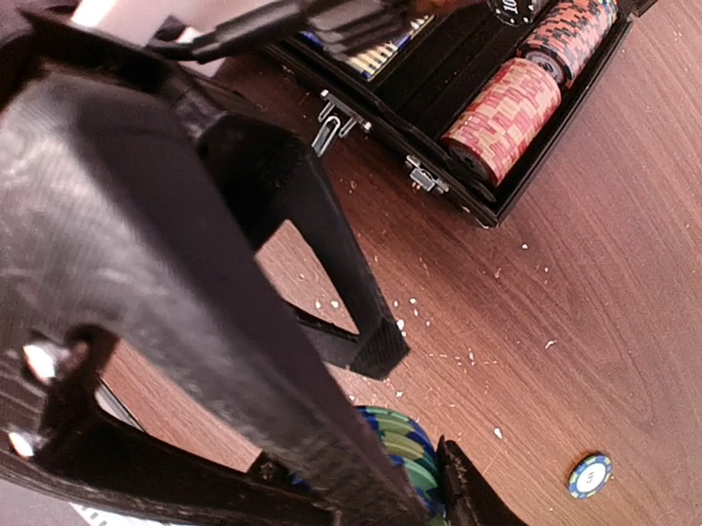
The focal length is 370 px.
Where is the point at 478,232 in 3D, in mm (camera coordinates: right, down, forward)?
(73, -17, 214)

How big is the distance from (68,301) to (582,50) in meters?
0.251

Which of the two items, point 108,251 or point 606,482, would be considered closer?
point 108,251

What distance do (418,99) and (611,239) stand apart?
0.161 metres

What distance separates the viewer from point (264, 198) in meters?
0.114

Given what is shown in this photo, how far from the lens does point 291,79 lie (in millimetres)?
210

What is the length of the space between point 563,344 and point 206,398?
0.242m

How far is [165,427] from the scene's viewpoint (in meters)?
0.217

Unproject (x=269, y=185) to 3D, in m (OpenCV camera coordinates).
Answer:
(-0.027, -0.024, 0.113)

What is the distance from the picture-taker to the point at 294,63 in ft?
0.598

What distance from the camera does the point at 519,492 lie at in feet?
0.724

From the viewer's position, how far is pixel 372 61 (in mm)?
182

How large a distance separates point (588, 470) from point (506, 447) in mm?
82

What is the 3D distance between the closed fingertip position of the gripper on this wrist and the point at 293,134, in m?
0.098

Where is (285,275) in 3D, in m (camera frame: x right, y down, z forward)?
(-0.041, 0.009, 0.214)

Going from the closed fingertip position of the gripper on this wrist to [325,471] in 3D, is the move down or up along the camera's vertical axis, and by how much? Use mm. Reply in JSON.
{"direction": "up", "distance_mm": 27}

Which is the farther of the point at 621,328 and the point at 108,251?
the point at 621,328

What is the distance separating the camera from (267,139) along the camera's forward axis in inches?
3.76

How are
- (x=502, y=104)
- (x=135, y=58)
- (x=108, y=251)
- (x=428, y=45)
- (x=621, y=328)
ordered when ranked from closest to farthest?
(x=108, y=251)
(x=135, y=58)
(x=502, y=104)
(x=428, y=45)
(x=621, y=328)

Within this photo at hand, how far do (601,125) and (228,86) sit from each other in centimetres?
25.5

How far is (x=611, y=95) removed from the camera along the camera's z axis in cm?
21.2

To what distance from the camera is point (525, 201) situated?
0.214m

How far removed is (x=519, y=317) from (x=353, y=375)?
10.9 centimetres

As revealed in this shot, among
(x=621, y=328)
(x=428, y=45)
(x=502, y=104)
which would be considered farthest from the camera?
(x=621, y=328)

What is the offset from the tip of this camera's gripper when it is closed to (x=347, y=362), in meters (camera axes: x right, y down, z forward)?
(-0.005, -0.021, 0.028)

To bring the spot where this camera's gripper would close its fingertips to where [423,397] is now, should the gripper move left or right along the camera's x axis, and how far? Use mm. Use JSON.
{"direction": "right", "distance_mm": 40}
